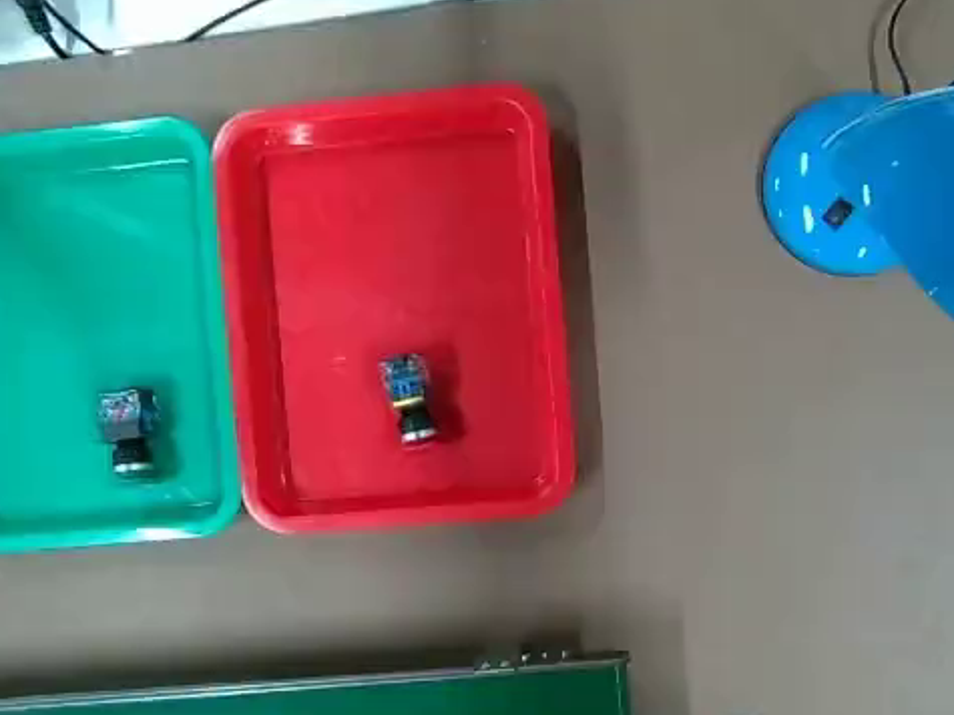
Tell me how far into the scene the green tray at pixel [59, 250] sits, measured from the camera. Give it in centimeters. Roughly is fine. 64
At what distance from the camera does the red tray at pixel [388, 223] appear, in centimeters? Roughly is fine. 62
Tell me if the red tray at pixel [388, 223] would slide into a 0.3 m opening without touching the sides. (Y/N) Y
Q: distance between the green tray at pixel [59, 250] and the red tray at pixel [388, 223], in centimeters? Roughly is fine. 28
